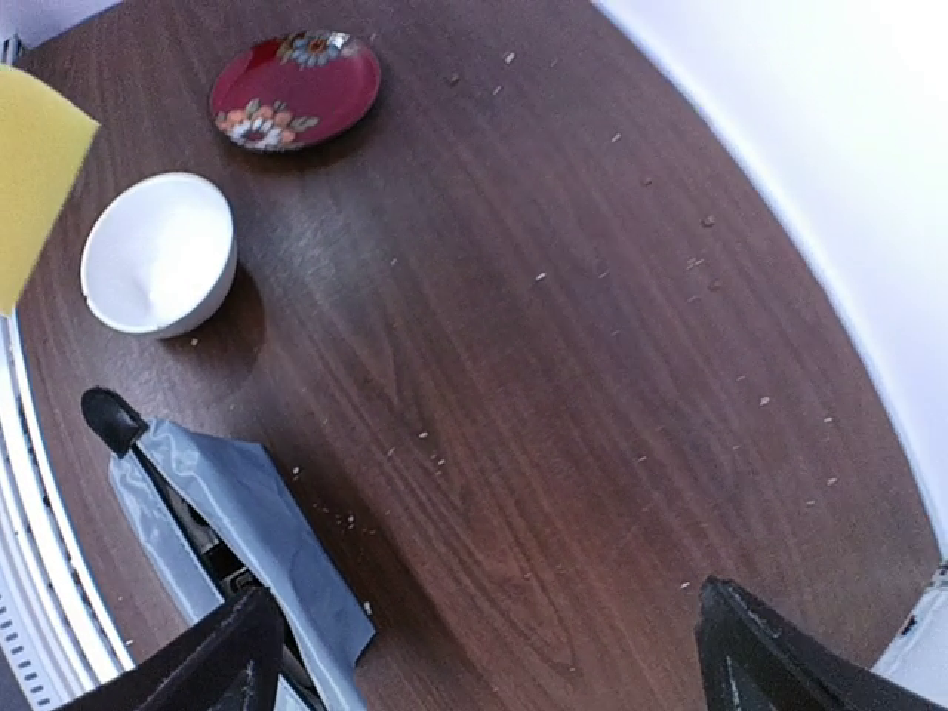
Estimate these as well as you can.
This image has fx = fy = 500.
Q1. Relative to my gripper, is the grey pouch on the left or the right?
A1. left

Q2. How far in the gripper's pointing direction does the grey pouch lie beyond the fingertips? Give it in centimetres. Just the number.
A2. 10.3

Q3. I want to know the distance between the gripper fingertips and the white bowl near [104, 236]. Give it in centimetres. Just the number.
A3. 35.4

